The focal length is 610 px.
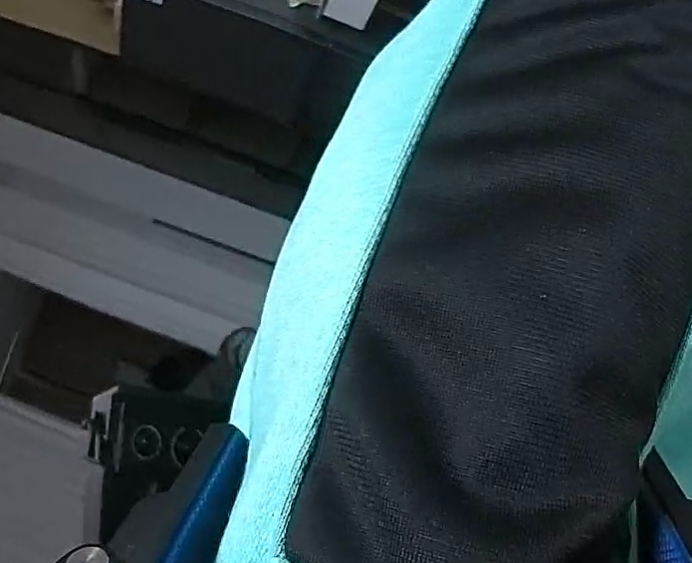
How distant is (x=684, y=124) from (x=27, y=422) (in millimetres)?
3141

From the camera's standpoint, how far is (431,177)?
105 millimetres

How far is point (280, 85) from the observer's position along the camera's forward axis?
2036 mm

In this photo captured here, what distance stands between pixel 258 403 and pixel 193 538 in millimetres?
28

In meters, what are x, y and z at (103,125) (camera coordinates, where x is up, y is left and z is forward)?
(0.691, 1.112, 2.563)

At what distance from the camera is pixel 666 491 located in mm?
86

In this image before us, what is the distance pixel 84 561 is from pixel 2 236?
11.366 feet

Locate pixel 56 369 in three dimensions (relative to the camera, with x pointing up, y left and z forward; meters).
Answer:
(-0.589, 1.993, 3.840)

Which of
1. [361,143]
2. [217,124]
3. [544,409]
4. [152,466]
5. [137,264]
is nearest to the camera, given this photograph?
[544,409]

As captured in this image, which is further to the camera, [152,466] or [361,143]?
[152,466]

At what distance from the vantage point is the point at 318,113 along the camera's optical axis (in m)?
2.122

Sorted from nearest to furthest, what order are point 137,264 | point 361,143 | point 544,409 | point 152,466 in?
point 544,409 → point 361,143 → point 152,466 → point 137,264

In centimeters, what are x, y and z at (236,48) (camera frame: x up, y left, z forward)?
(76.7, 38.0, 192.2)

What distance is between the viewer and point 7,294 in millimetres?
3358

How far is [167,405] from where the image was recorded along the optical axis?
200mm

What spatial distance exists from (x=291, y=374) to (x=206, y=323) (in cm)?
309.8

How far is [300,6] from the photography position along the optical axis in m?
1.840

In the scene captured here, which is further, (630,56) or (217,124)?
(217,124)

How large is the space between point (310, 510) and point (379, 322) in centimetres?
3.2

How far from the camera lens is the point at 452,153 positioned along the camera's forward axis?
0.106 meters

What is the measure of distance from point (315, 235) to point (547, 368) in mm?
49

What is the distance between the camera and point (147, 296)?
3.084m
